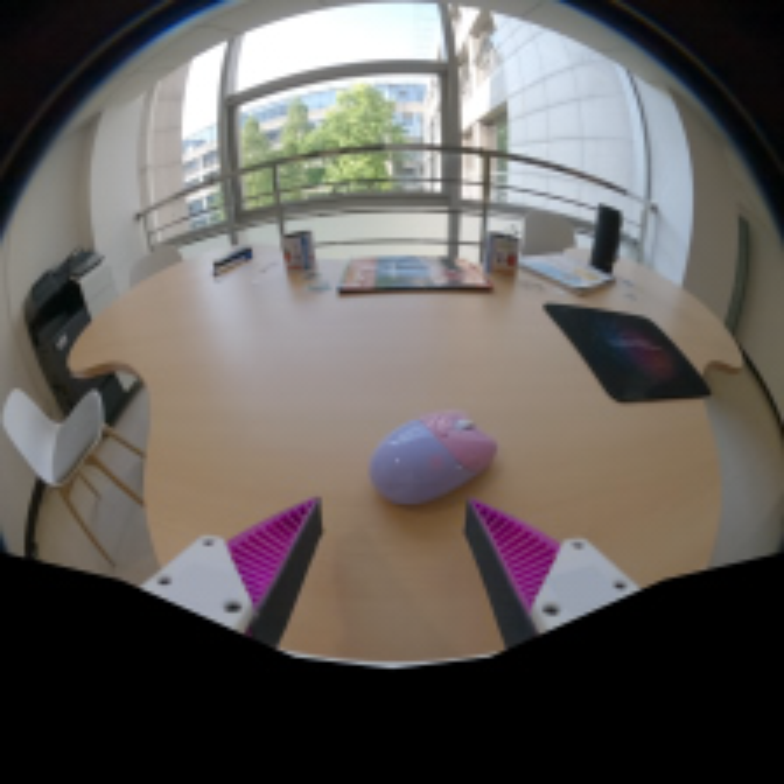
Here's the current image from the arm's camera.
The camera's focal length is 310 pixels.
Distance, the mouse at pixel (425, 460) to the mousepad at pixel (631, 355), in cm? 38.8cm
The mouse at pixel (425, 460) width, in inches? 2.4in
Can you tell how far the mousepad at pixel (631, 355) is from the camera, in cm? 35.8cm
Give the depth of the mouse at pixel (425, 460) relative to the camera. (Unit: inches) 8.1in
